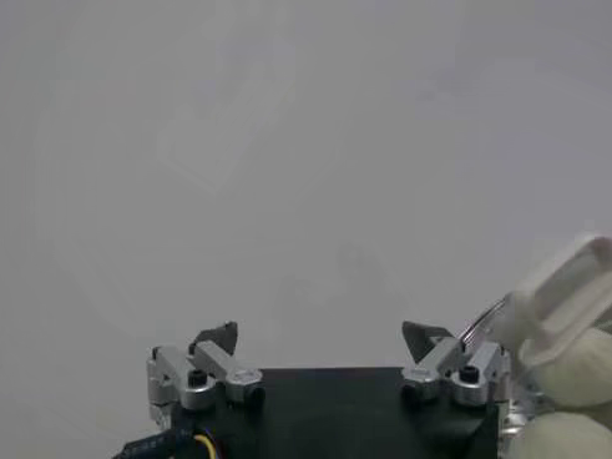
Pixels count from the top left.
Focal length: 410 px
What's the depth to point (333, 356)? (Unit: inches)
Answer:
23.1
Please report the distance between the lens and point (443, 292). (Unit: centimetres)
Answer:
60.0
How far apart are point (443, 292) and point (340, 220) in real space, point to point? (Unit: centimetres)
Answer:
18.3
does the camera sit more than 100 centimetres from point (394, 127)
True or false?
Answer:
False.
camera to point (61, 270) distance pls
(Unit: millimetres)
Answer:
575
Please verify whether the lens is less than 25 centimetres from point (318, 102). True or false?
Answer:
False.
